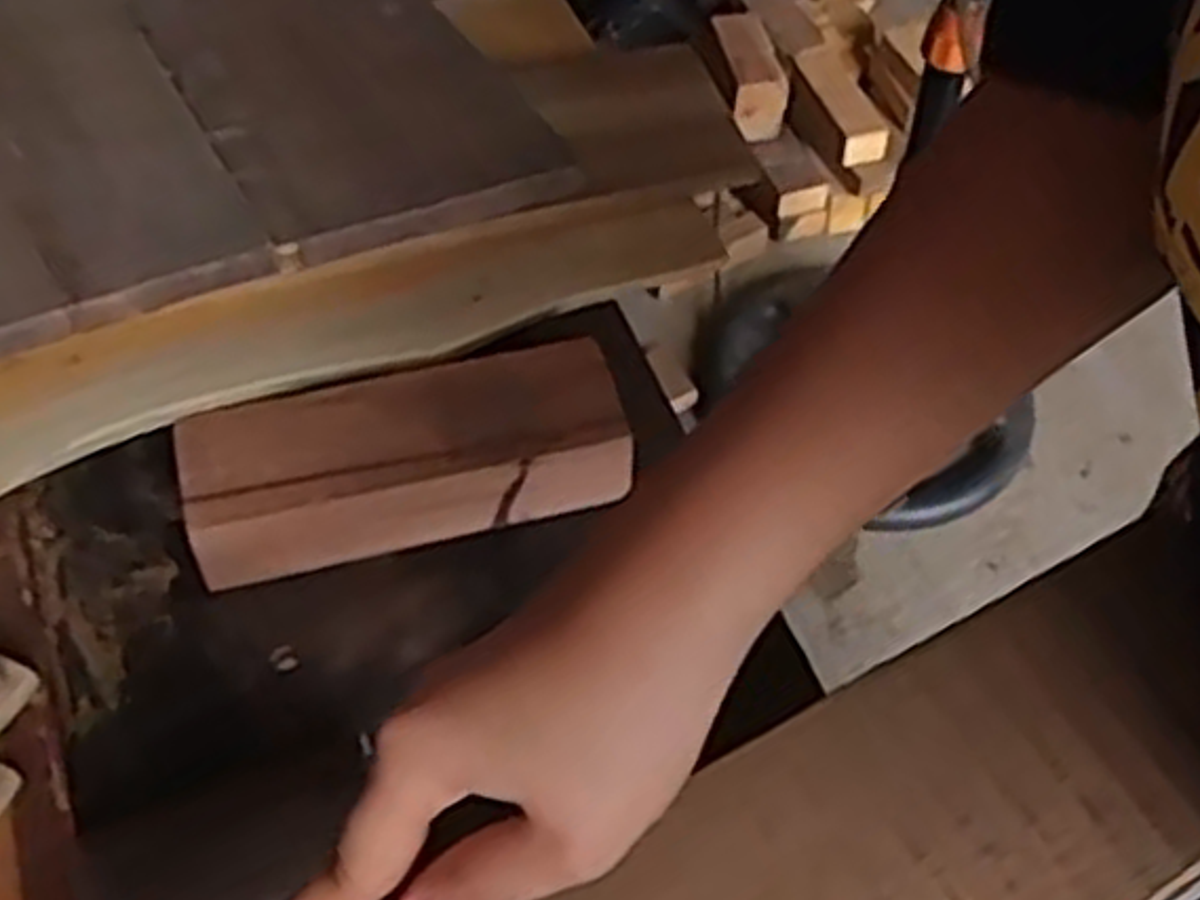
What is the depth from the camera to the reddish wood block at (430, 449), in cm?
59.3
